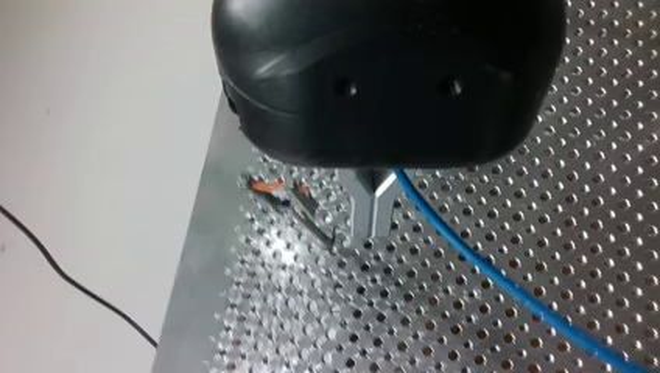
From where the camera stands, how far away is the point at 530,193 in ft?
1.305

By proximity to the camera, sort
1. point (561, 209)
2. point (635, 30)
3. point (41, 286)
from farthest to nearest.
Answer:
point (41, 286), point (635, 30), point (561, 209)

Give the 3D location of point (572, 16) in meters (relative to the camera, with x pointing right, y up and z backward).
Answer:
(0.219, 0.166, -0.437)

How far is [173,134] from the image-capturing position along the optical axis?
1.591ft

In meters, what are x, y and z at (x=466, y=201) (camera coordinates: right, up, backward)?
(0.113, -0.004, -0.405)

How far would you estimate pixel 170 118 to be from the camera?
49.1cm

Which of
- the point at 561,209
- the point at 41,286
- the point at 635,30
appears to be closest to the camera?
the point at 561,209

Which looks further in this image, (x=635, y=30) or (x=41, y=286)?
(x=41, y=286)

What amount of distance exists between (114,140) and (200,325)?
0.726 feet

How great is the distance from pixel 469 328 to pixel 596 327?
94 millimetres

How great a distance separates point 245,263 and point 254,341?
6.8 cm

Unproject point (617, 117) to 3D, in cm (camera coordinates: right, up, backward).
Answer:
(24.0, 6.7, -40.3)

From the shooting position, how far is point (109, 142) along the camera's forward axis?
0.499m

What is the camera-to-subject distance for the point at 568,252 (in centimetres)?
37.9

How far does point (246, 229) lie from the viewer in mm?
436

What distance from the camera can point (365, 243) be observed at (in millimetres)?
412

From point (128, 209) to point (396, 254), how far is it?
269 millimetres

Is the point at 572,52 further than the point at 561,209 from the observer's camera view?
Yes

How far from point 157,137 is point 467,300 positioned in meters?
0.340

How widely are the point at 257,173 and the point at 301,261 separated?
0.097m

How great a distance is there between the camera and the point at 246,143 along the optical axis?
1.514ft

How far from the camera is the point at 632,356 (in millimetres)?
351
